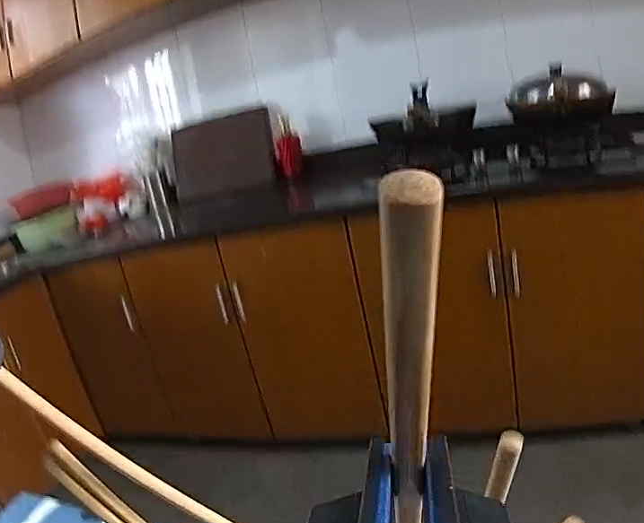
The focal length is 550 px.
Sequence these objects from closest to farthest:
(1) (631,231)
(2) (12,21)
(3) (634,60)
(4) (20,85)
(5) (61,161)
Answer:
(1) (631,231) → (3) (634,60) → (2) (12,21) → (4) (20,85) → (5) (61,161)

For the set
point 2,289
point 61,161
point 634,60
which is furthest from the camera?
point 61,161

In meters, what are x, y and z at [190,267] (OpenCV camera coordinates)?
(-0.383, 0.013, 1.588)

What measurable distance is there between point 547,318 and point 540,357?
11.3cm

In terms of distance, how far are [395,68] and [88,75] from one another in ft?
4.409

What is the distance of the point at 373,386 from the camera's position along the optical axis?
1.530 meters

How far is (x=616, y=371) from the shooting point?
1.294 metres

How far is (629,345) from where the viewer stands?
1262 millimetres

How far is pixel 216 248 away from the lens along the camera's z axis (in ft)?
5.051

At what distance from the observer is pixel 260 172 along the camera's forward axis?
197.5 centimetres

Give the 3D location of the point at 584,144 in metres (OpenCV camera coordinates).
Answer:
(0.707, -0.337, 1.384)

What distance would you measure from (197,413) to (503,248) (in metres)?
1.120

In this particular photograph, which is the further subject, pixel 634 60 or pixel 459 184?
pixel 634 60

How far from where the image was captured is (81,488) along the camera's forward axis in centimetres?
22.4

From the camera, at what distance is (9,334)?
64.44 inches

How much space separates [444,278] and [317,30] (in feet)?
3.372

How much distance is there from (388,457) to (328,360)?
1455mm

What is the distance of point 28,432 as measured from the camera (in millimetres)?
1631

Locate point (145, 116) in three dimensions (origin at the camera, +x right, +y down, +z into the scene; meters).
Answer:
(-0.737, -0.601, 2.156)

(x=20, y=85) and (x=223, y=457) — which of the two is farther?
(x=20, y=85)

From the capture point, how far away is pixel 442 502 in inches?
3.57

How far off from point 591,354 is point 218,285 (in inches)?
41.07

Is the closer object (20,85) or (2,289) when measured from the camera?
(2,289)
